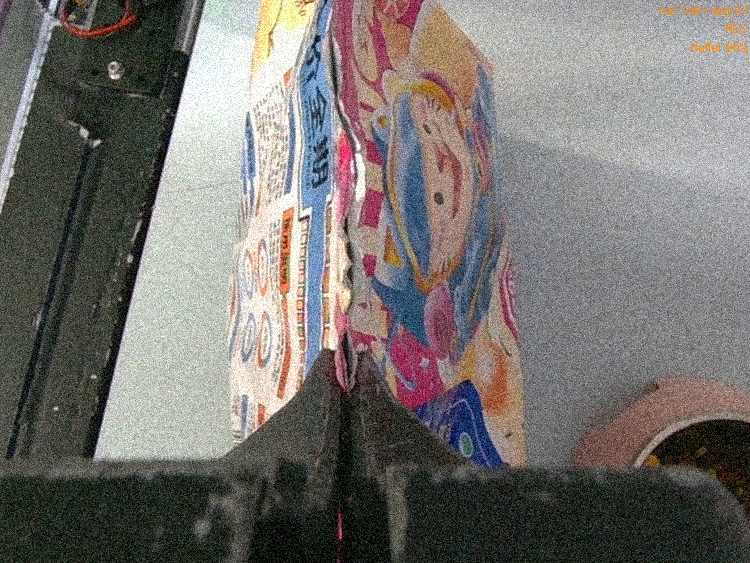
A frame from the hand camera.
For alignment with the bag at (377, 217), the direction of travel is right.
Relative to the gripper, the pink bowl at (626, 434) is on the right.
